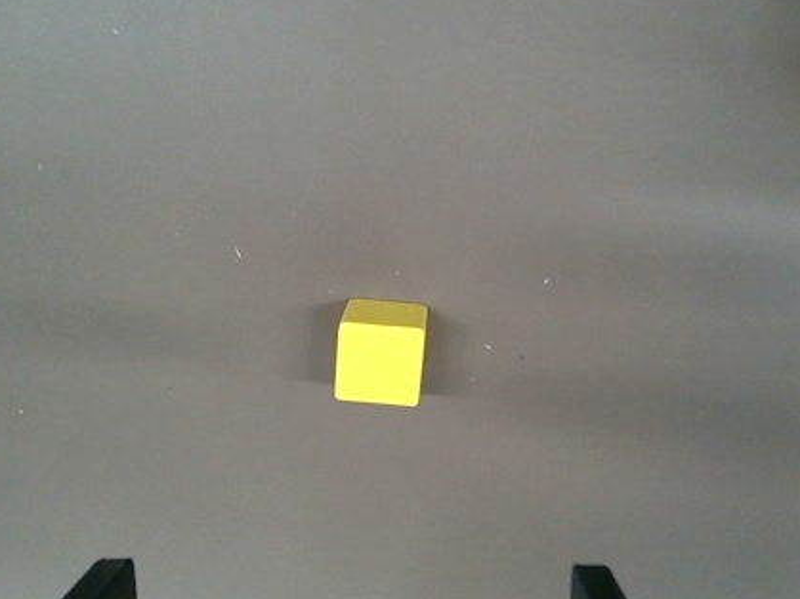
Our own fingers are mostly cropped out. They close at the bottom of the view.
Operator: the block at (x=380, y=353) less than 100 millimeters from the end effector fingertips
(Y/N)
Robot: N.
